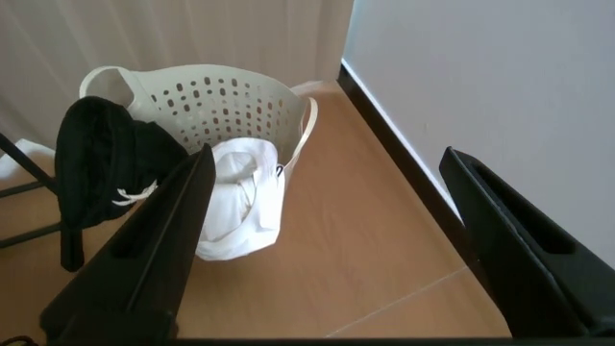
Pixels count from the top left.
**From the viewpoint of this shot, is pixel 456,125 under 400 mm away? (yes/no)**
No

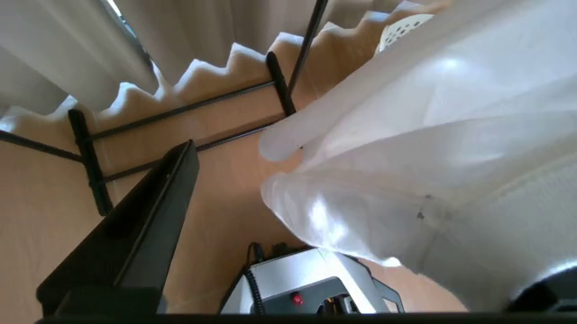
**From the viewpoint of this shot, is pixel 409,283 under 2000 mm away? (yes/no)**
Yes

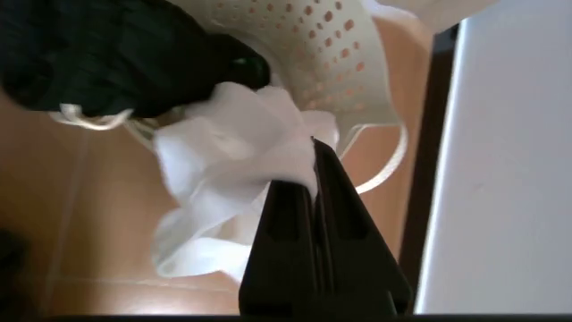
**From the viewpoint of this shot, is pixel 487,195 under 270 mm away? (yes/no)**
No

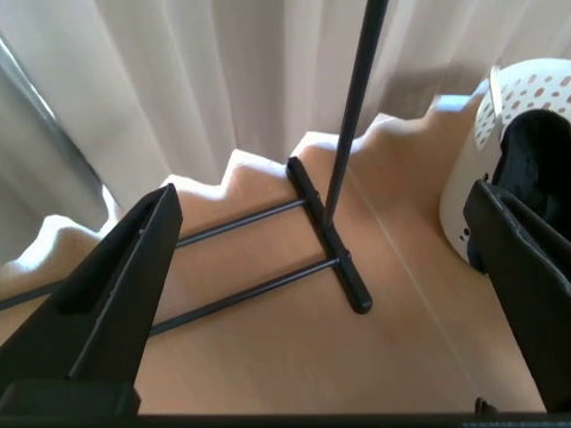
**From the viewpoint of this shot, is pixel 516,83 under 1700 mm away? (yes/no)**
Yes

